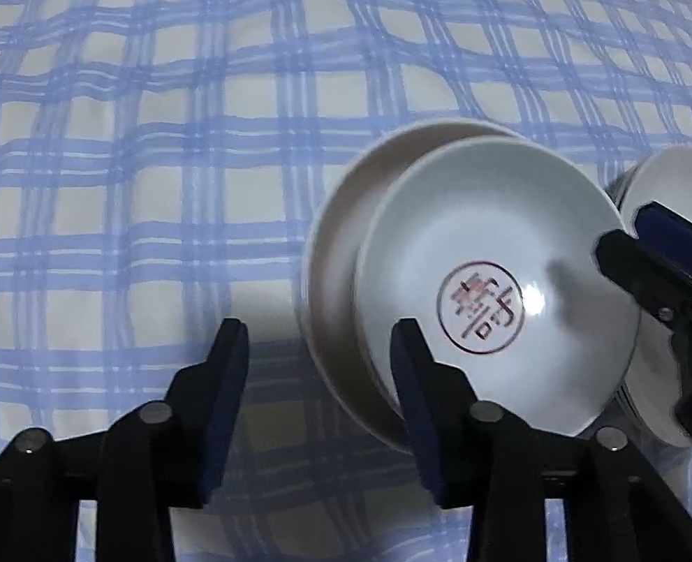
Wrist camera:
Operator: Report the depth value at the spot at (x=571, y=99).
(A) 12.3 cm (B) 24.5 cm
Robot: B
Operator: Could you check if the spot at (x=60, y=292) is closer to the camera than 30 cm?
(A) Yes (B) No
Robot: A
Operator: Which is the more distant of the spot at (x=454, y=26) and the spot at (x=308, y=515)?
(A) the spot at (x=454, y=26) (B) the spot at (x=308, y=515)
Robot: A
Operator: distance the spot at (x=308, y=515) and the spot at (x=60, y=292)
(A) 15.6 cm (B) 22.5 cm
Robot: A
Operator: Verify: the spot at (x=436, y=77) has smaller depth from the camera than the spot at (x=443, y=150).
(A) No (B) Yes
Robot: A
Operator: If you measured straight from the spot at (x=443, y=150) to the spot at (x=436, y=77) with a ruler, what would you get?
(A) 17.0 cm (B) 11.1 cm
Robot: B
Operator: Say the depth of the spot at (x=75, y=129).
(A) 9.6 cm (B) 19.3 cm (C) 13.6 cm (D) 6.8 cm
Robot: B
